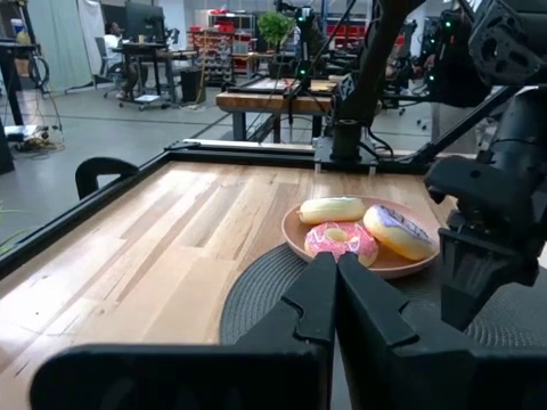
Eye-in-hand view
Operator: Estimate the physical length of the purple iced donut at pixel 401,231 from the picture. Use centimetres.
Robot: Roughly 8.6 cm
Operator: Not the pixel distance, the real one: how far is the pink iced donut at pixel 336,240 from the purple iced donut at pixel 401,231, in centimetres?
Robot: Roughly 7.0 cm
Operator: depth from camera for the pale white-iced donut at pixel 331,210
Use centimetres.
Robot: Roughly 44.7 cm
